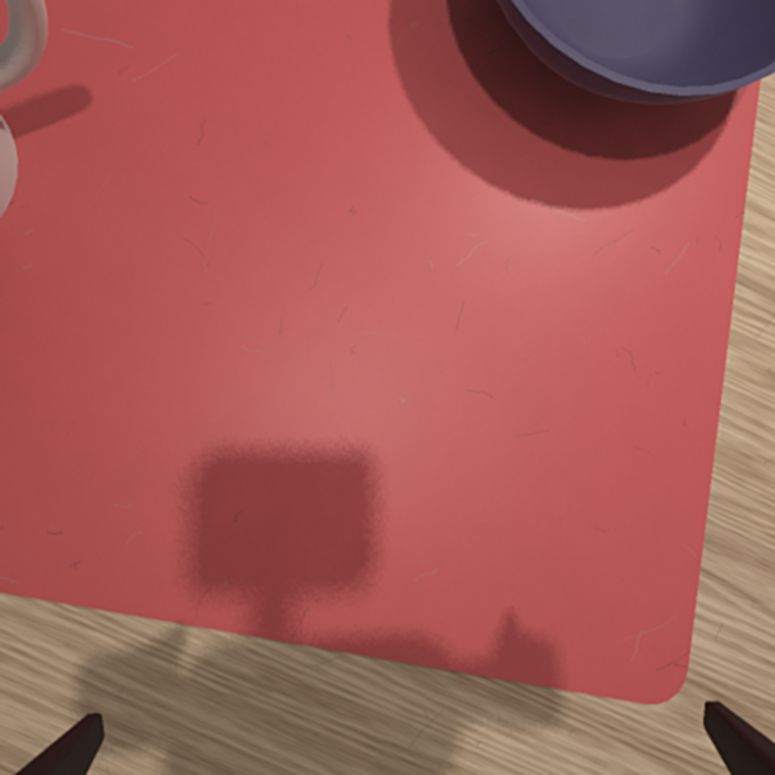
The gripper's remaining advance to be level with point x=330, y=147 is 14.5 cm.
From the wrist cam's viewpoint, getting the tool on point x=581, y=194 means going up.
Before approaching point x=141, y=206, the arm must first move 9.2 cm to the left and 10.0 cm up.
The lateral offset of point x=581, y=194 from the gripper fingertips is 7.4 cm to the right.
Lining up the fingers on point x=330, y=147 means moving them 2.5 cm to the left and 12.3 cm up.
The forward offset of point x=141, y=206 from the gripper's fingertips along the gripper's axis is 12.9 cm.
The gripper's remaining advance to be level with point x=581, y=194 is 15.1 cm.
